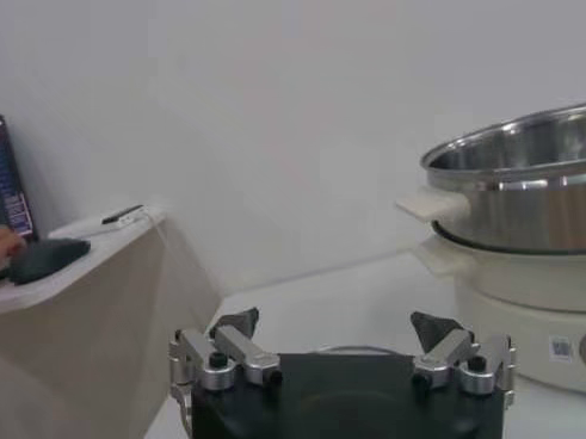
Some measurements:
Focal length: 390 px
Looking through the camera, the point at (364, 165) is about 28.7 in away.
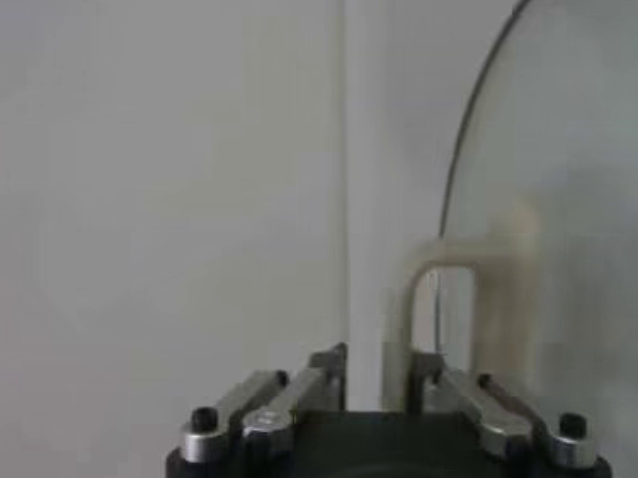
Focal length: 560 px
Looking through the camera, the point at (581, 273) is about 8.7 in away.
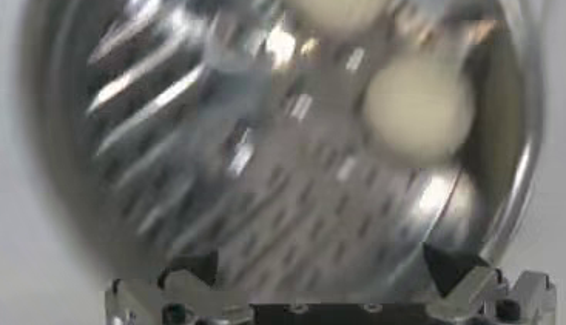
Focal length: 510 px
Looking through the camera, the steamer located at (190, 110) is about 12.7 in away.
